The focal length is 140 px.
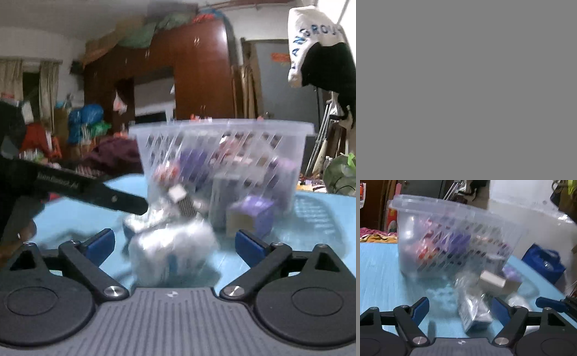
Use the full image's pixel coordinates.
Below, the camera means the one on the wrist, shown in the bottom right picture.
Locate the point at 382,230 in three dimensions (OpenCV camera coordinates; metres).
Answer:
(-1.488, -0.671, 2.012)

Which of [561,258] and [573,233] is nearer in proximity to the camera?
[573,233]

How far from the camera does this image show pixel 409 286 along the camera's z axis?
20.6cm

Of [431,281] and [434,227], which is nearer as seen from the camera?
[434,227]

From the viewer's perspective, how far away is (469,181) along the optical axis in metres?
1.16

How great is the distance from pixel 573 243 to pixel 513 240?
0.59 m

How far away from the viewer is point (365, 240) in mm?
796

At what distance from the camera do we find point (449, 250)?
0.734ft

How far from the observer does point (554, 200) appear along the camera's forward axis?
1.645ft

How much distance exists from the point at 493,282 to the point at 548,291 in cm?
26.4

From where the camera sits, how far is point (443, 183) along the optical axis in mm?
2291

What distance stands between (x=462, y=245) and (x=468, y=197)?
4.360 feet

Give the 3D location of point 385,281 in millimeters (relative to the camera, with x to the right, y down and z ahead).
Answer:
(-137, 22, 198)

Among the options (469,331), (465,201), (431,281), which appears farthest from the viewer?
(465,201)

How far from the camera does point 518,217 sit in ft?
3.05

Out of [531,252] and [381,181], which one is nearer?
[531,252]

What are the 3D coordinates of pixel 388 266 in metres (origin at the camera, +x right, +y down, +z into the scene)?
(-0.153, -0.004, 0.235)

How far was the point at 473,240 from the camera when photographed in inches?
9.14

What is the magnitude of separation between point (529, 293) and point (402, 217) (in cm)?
29.9

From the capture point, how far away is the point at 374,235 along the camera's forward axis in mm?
887

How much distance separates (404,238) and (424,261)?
0.05 meters

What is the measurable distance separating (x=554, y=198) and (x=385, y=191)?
7.944 ft

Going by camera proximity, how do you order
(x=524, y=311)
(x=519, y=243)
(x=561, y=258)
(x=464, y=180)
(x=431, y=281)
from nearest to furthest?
(x=524, y=311) → (x=431, y=281) → (x=561, y=258) → (x=519, y=243) → (x=464, y=180)
